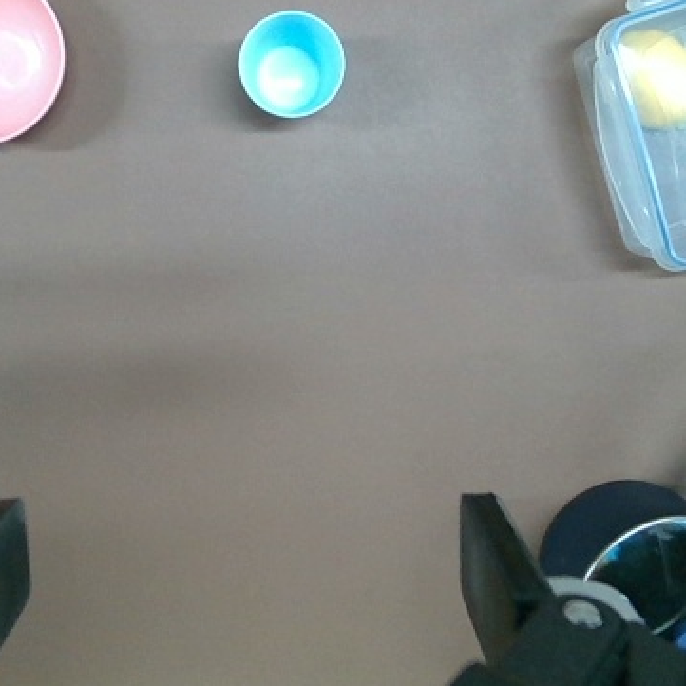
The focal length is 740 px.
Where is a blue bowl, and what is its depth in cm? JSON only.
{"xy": [293, 57], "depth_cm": 60.1}
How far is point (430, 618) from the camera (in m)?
0.654
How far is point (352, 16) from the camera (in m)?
0.608
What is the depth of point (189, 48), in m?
0.605
